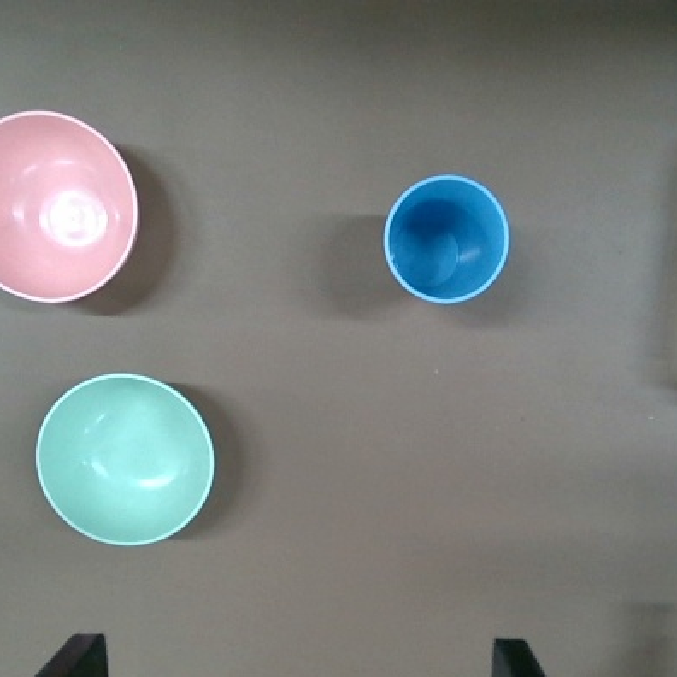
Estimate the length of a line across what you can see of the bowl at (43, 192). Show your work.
Real size ≈ 13.7 cm
Opposite edges: (44, 111), (44, 301)
Size in the image = 301 - 111 = 190 px
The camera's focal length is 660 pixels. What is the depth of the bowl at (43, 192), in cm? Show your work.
Distance from the camera = focal length · real size / size in the image = 660 · 13.7 / 190 = 47.6 cm
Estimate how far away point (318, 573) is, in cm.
58.3
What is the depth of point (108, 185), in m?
0.51
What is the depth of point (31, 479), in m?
0.57
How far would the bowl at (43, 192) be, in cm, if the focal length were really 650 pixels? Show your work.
Distance from the camera = focal length · real size / size in the image = 650 · 13.7 / 190 = 46.9 cm
